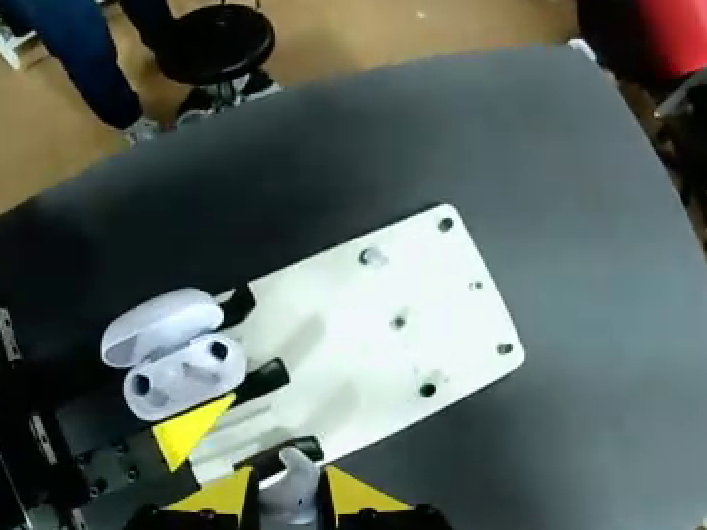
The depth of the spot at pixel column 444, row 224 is 36.7 cm.
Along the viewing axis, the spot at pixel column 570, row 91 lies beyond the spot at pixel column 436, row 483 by 16.2 cm.
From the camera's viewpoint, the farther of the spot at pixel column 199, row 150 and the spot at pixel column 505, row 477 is the spot at pixel column 199, row 150.
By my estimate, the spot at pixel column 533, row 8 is 169.3 cm from the camera.
